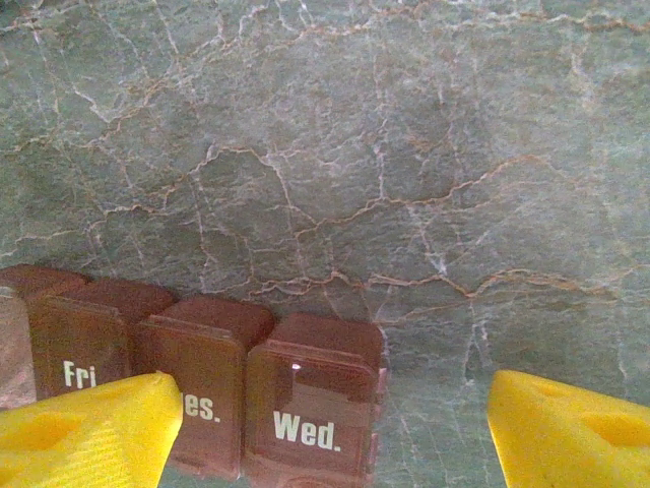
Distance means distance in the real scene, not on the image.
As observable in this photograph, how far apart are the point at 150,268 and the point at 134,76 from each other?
0.051m

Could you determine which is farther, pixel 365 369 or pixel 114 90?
pixel 114 90

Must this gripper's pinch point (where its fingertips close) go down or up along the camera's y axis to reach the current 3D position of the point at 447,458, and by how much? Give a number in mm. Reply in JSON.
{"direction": "down", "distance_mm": 23}

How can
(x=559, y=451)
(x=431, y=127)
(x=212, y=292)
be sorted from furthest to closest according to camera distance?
(x=212, y=292), (x=431, y=127), (x=559, y=451)

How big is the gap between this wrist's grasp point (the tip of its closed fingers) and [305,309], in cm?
2.2

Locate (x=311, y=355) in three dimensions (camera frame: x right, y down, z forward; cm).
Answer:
(-0.4, 2.4, 8.2)

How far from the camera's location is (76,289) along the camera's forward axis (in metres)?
0.107

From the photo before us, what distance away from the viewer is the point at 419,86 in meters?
0.087

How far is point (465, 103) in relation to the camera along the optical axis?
0.281 ft

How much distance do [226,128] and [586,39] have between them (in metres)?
0.080

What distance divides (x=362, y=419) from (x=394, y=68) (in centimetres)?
7.5

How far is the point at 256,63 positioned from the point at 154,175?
1.57 inches

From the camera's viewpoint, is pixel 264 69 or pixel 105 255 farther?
pixel 105 255

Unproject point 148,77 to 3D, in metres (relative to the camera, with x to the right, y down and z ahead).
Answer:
(-0.046, -0.041, 0.100)

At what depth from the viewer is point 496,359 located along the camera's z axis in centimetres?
9.6

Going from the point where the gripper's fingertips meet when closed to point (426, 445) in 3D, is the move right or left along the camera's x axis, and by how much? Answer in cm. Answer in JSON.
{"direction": "right", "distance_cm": 2.6}

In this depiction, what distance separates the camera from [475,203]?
9.0cm

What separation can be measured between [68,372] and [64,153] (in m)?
0.059

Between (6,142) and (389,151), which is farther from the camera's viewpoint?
(6,142)

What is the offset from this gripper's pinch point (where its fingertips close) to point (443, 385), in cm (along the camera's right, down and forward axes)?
(2.9, 0.2, 0.8)

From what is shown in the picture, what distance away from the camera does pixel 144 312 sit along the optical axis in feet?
0.316

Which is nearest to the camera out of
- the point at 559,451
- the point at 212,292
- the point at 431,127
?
the point at 559,451

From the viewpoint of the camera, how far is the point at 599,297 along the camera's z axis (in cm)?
8.8

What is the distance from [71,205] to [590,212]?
0.134 metres

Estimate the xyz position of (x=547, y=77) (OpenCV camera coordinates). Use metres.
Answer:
(0.045, -0.034, 0.081)

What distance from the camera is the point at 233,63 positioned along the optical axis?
9.4cm

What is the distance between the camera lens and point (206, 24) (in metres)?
0.094
